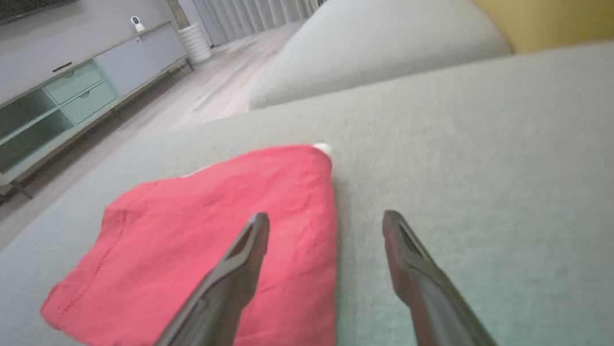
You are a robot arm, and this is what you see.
Point column 601, row 207 nearer to the lens than the low cabinet at pixel column 69, row 90?
yes
Figure out whether point column 568, row 302 or point column 585, row 124 is nearer the camera.
point column 568, row 302
From where this photo was taken, how far away is point column 69, row 126 in cm?
196.7 centimetres
farther from camera: point column 511, row 274 than point column 242, row 266?
yes
What's the distance to point column 71, row 135 from the camera position in cm?
194.0 centimetres
